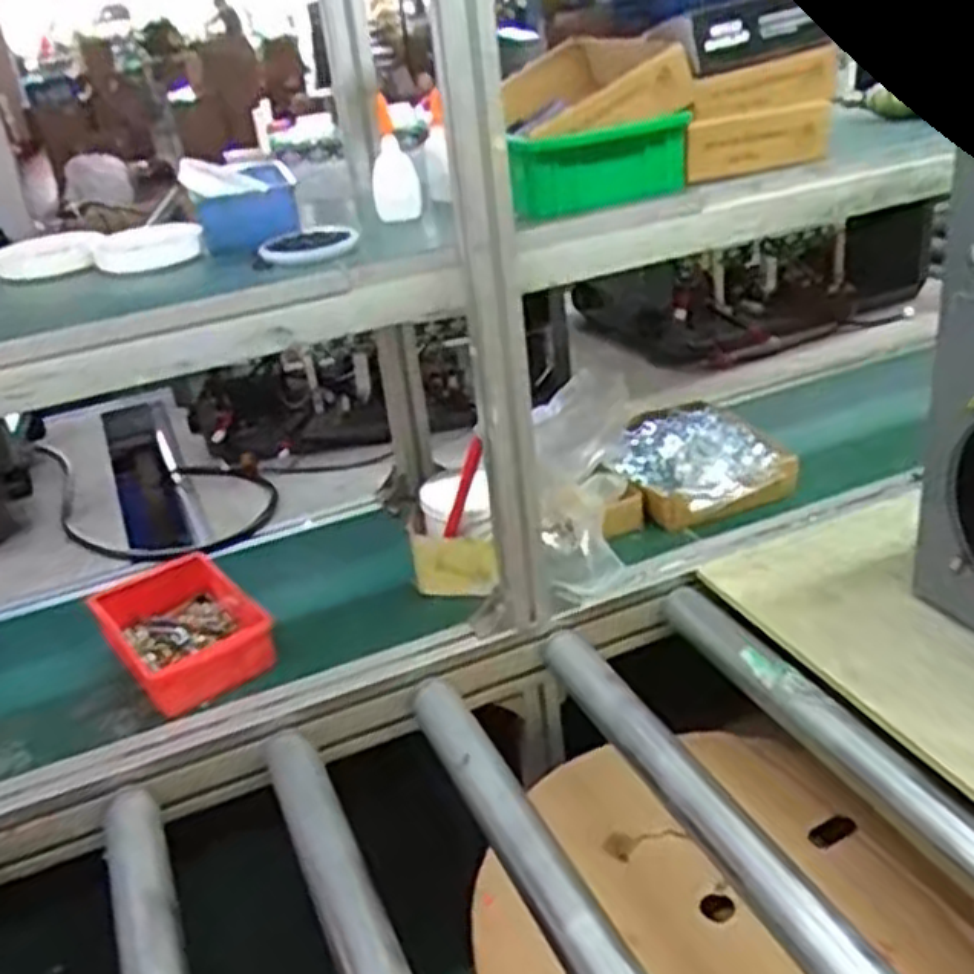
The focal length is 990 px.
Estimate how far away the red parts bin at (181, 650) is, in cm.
106.7
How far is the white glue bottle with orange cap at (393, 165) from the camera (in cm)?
98.5
